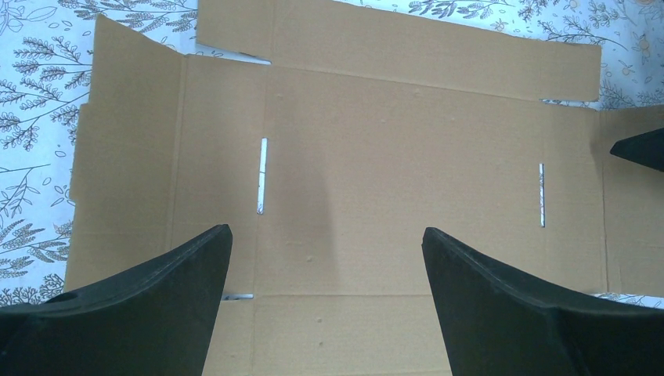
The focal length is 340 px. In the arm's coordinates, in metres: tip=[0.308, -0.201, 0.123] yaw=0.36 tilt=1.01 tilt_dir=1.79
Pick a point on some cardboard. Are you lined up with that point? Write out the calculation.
Cardboard: pixel (404, 121)
Going straight down, the gripper lands at: (297, 233)
Error right in the image ≈ 0.090 m
Error up in the image ≈ 0.097 m
Image right, in the arm's axes = (cos(yaw), sin(yaw)) = (cos(0.36), sin(0.36)) = (0.936, 0.352)
Image up, in the arm's axes = (-sin(yaw), cos(yaw)) = (-0.352, 0.936)
Move = error right · image right + error up · image up = 0.090 · (0.936, 0.352) + 0.097 · (-0.352, 0.936) = (0.050, 0.122) m
Goal = tip + move = (0.308, -0.201) + (0.050, 0.122) = (0.358, -0.079) m
Length of the move = √(0.050² + 0.122²) = 0.132 m
Lined up (within 0.02 m)? 0.132 ≥ 0.02, so no
